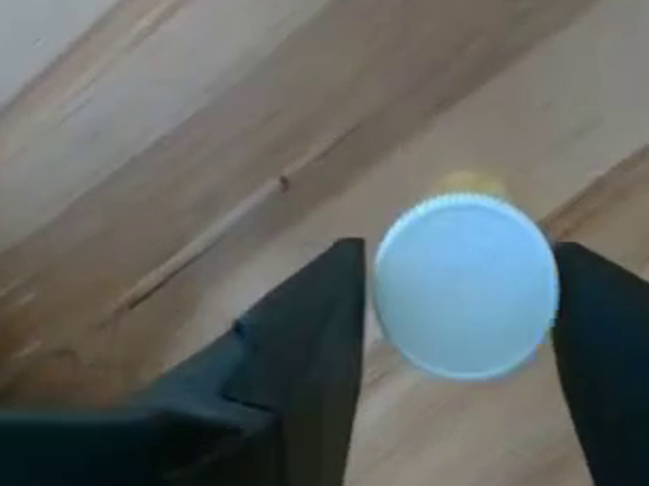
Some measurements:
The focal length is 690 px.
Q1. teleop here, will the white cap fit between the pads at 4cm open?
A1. yep

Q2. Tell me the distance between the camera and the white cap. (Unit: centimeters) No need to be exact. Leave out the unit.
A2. 9

